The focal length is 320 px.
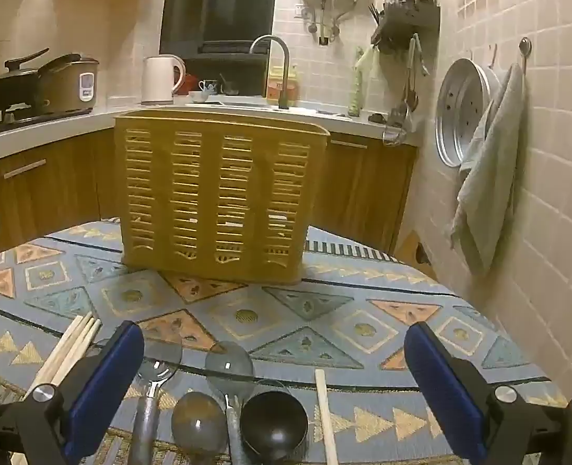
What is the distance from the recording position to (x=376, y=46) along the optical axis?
1133mm

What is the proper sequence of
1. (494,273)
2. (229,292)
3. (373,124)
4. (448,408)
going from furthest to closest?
(373,124) > (494,273) > (229,292) > (448,408)

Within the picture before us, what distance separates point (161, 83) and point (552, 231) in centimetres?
150.9

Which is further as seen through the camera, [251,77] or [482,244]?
[251,77]

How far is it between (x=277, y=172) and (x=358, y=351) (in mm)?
160

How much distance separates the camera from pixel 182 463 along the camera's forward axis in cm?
13.6

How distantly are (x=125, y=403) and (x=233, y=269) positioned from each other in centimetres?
16.3

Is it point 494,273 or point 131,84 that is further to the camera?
point 131,84

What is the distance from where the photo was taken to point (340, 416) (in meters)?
0.182

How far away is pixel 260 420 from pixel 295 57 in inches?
70.67

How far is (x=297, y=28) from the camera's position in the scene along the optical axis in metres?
1.525

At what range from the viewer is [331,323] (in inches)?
10.59

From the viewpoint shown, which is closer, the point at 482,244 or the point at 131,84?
the point at 482,244

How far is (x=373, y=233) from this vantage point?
4.377 feet

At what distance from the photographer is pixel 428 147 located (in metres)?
1.020

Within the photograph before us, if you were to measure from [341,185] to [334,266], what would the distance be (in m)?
0.954

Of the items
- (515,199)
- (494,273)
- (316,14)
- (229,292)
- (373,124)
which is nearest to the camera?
(229,292)

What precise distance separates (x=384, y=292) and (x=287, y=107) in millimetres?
1434

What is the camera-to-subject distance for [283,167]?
26.2cm

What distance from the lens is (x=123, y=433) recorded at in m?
0.142

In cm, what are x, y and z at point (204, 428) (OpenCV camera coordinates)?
(-4.7, 11.5, 15.9)

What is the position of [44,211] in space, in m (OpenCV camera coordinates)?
(-0.635, -0.059, 0.673)

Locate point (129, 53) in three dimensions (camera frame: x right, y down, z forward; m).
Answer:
(-0.848, -0.994, 1.416)
